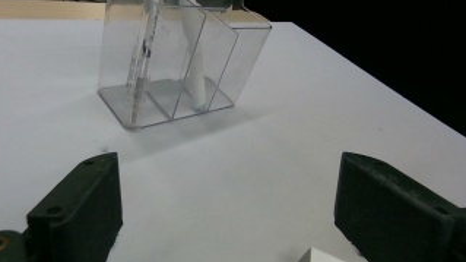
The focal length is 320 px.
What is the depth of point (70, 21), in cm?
35.5
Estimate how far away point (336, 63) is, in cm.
52.6
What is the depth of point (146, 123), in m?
0.258
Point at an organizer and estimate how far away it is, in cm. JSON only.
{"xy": [183, 43], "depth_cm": 21.9}
